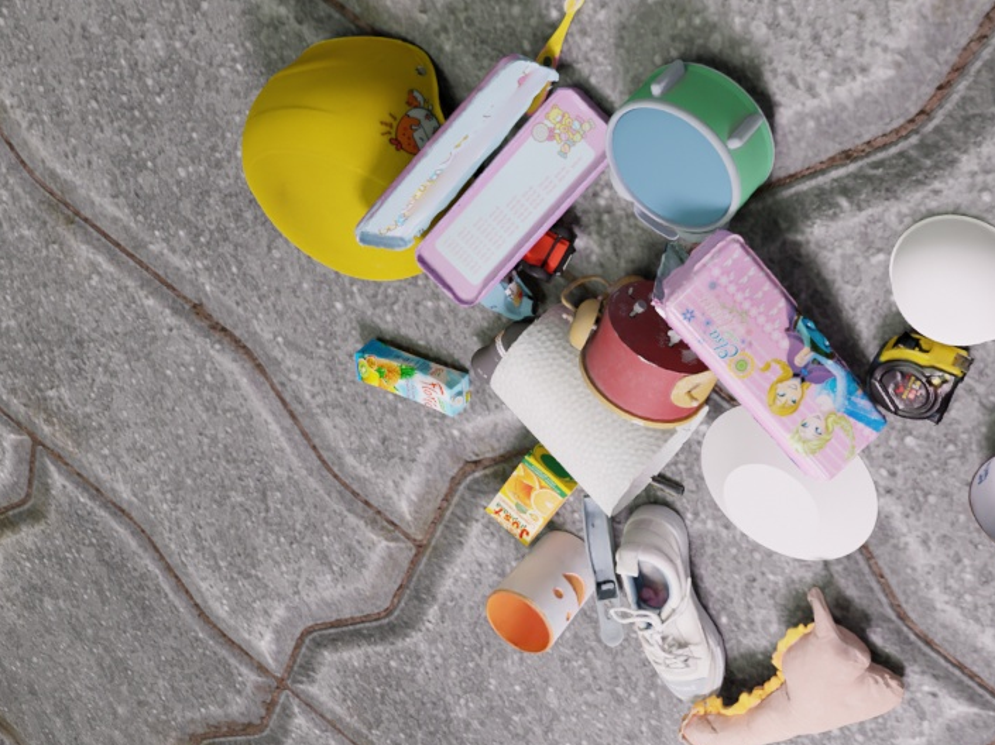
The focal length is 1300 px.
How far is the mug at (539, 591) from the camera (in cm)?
135.8
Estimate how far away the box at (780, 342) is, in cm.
105.4
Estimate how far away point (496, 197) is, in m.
1.051
